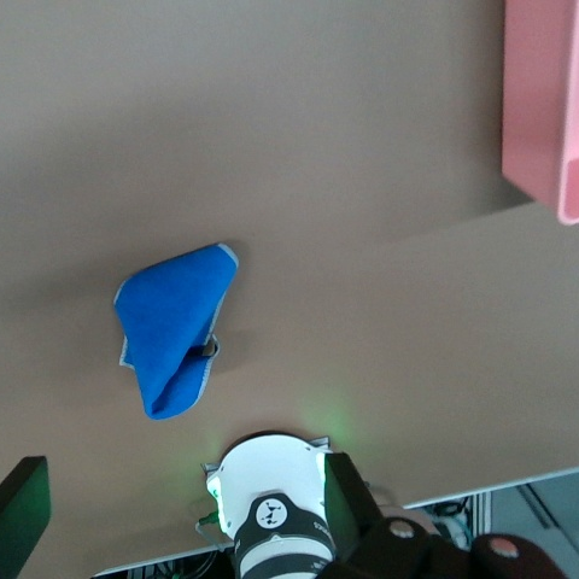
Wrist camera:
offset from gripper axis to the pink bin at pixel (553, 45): 26.5 centimeters to the right, then 22.3 centimeters up
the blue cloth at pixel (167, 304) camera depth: 48.8 centimeters
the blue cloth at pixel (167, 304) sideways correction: 4.1 centimeters to the left
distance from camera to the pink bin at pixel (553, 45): 35.1 centimeters
